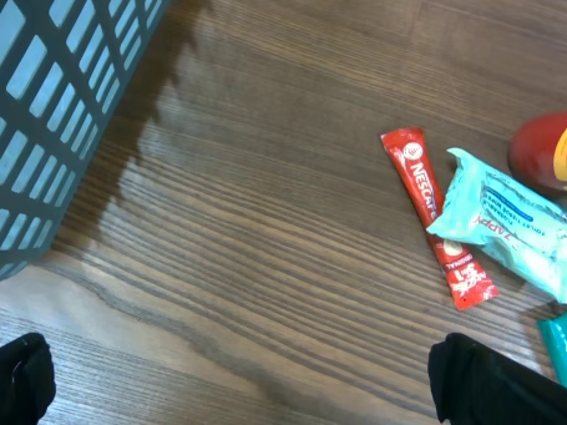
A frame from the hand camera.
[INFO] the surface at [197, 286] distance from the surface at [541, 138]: 11.6 inches
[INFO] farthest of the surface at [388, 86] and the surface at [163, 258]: the surface at [388, 86]
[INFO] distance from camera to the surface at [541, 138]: 13.2 inches
